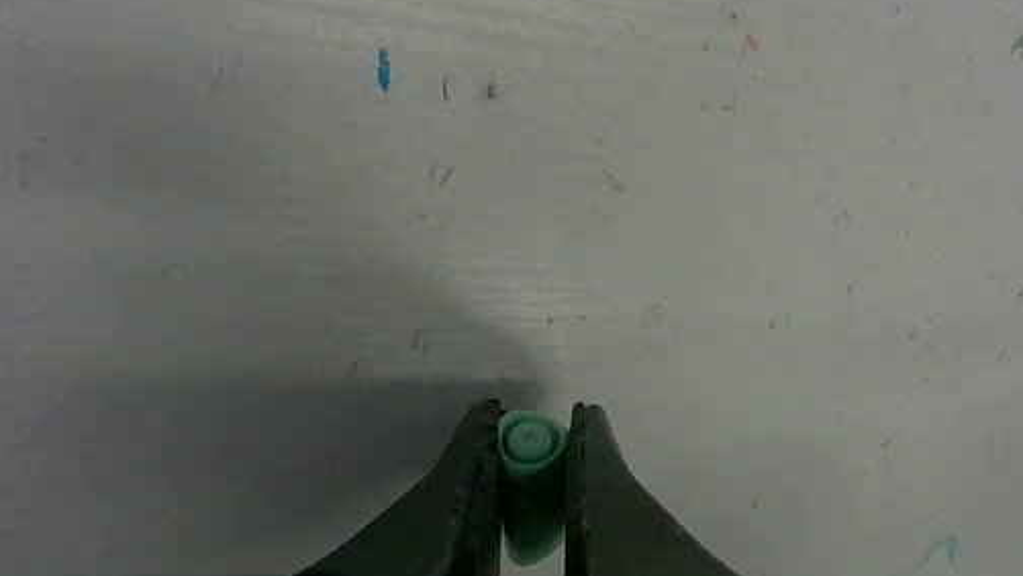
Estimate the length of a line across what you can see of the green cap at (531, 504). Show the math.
Real size ~ 2.5 cm
Edges: (531, 411), (531, 564)
Apparent size = 564 - 411 = 153 px
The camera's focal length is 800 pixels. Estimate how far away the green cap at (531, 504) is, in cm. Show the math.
Depth = focal length * real size / apparent size = 800 * 2.5 / 153 = 13.1 cm
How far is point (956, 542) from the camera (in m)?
0.244
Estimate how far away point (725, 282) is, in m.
0.172
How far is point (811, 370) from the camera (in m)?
0.193
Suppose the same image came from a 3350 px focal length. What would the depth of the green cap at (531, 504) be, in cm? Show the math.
Depth = focal length * real size / apparent size = 3350 * 2.5 / 153 = 54.7 cm
